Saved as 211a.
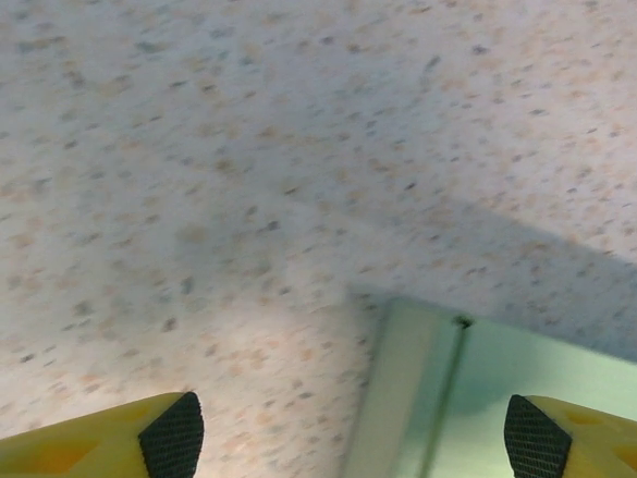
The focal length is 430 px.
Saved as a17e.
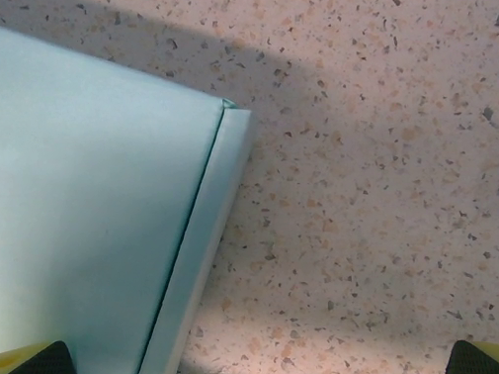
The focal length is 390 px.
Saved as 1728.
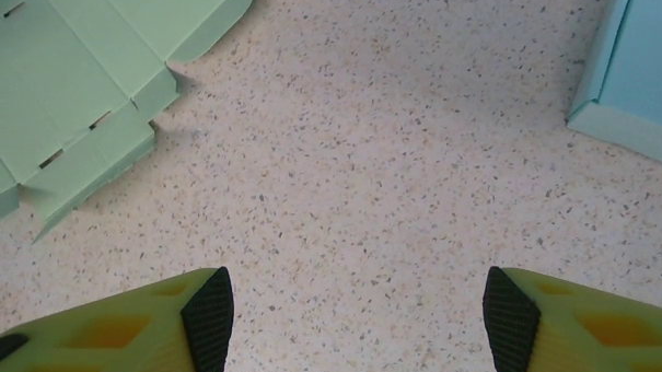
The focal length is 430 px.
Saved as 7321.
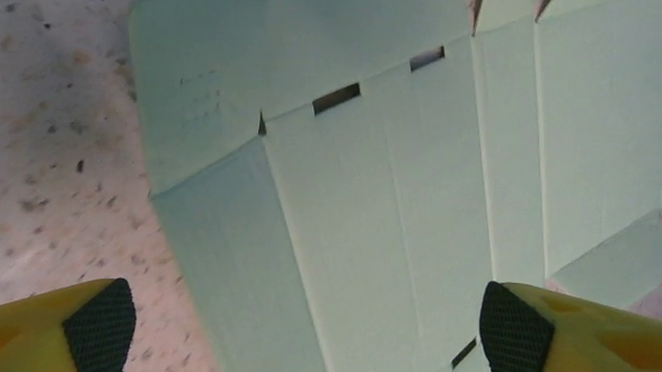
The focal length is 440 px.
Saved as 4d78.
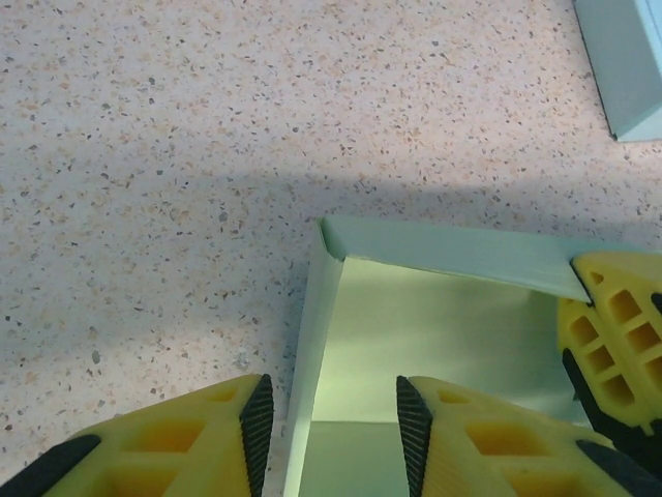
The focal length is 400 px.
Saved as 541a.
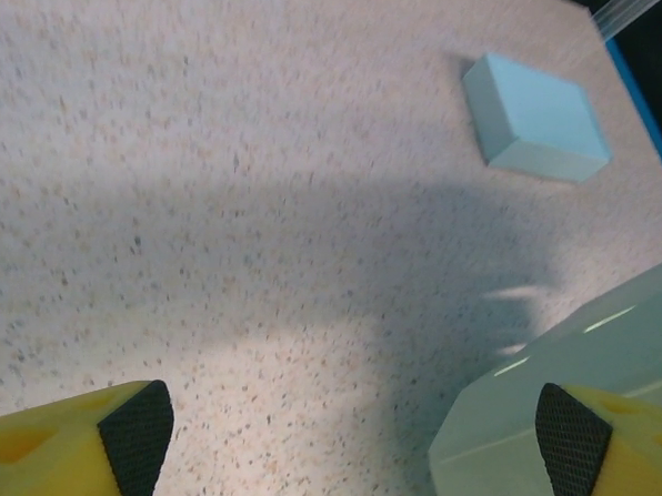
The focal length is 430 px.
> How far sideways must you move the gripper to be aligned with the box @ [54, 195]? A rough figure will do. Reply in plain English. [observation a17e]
0.05 m left to line up with the box @ [54, 195].
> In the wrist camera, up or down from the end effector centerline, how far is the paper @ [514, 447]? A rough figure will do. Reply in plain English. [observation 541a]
Should be 0.09 m down.
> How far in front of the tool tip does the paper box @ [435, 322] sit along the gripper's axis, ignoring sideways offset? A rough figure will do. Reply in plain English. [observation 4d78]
About 0.09 m along the axis.
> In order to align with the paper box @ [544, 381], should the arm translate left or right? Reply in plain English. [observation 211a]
Right.
